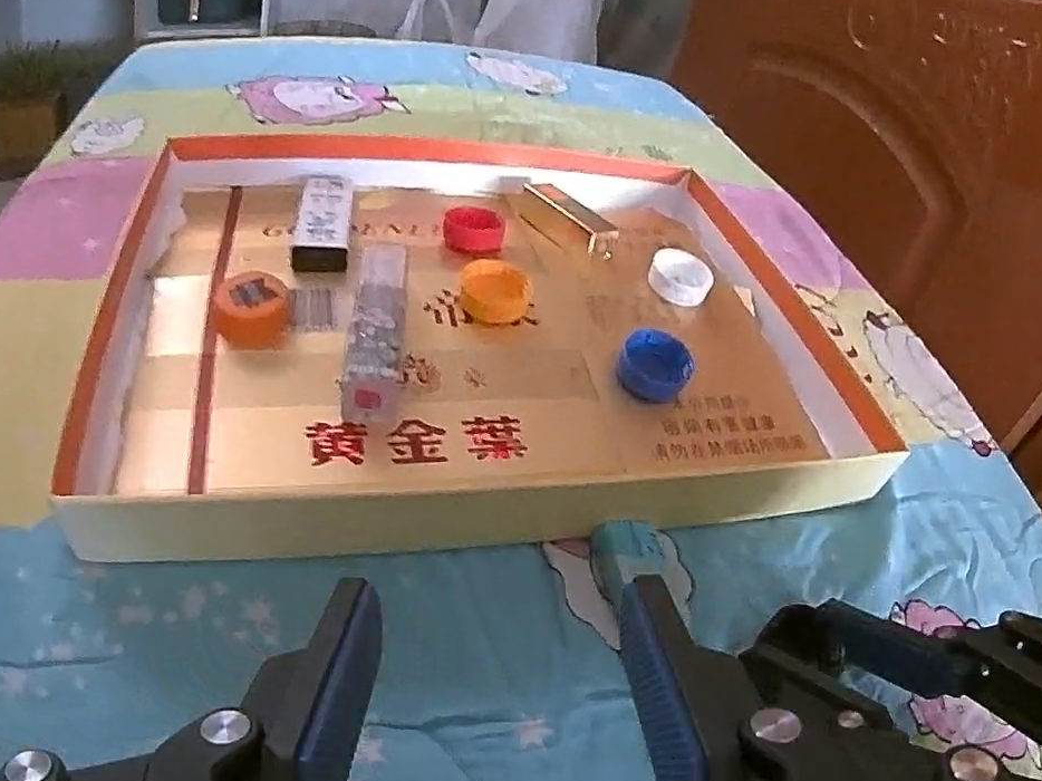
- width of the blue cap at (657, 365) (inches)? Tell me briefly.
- In reality, the blue cap at (657, 365) is 1.2 in wide.
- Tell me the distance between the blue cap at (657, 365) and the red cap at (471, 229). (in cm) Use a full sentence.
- The direct distance between the blue cap at (657, 365) and the red cap at (471, 229) works out to 11.9 cm.
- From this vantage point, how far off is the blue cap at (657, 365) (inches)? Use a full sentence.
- The blue cap at (657, 365) appears at a camera distance of 10.8 in.
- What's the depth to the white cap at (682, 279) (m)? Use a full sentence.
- Relative to the camera, the white cap at (682, 279) sits at a depth of 0.317 m.
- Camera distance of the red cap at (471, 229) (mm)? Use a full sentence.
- Looking through the camera, the red cap at (471, 229) is about 328 mm away.
